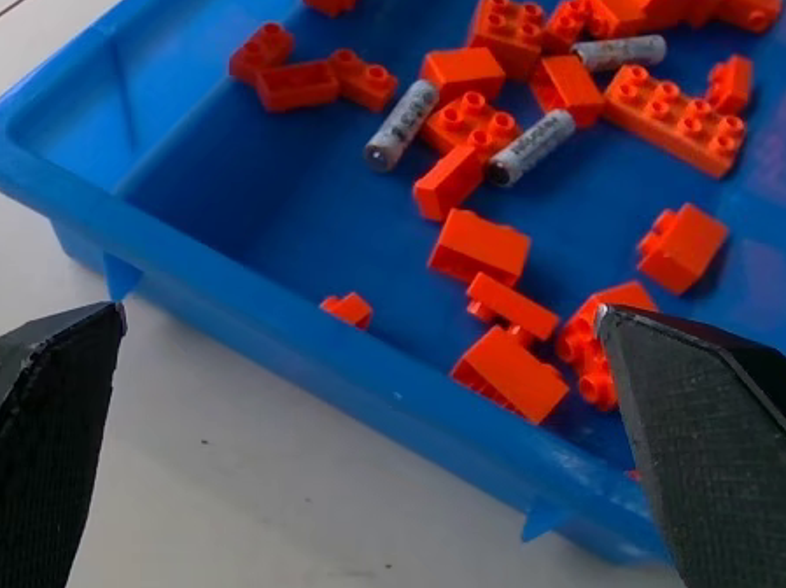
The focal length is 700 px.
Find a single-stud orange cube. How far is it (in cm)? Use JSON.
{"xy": [681, 244], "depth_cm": 24.9}
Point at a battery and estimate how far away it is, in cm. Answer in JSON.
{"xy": [410, 112], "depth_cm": 26.8}
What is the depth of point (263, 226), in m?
0.246
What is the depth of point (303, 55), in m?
0.297
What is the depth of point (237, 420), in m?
0.213
